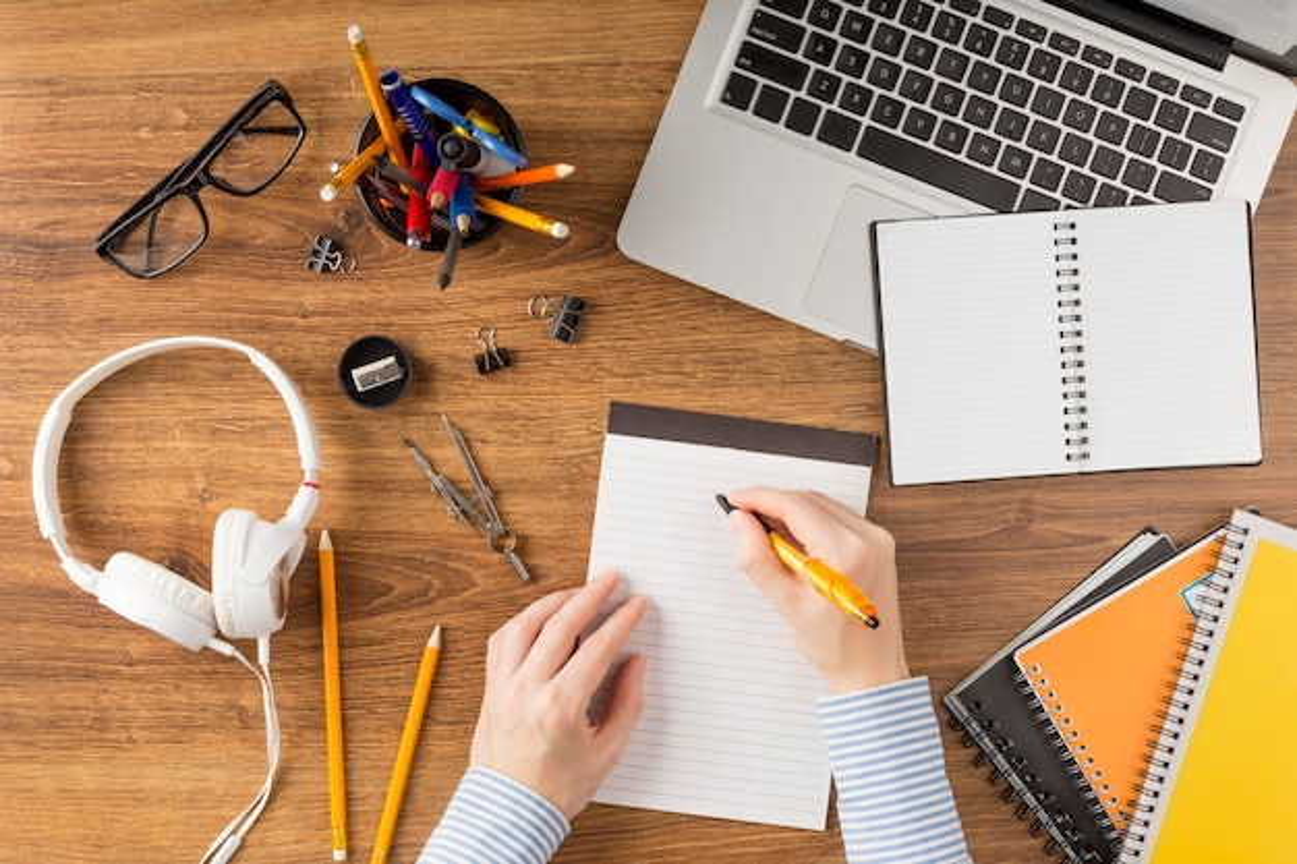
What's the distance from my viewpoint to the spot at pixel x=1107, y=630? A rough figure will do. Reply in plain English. It's about 39 in away.
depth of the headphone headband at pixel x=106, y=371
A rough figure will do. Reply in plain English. Close to 38 in.
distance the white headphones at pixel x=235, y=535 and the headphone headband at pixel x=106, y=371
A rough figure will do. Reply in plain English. Best guess: 5 in.
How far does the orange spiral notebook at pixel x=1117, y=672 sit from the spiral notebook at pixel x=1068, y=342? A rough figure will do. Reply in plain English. I get 8 in.
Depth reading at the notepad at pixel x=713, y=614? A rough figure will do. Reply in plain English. Approximately 38 in.
